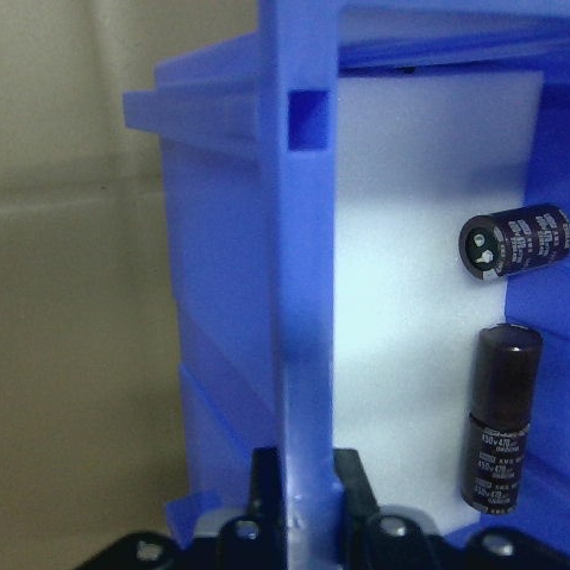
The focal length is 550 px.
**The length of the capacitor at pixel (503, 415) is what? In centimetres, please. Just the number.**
9.4

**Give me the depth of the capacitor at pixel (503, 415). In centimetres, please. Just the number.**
25.2

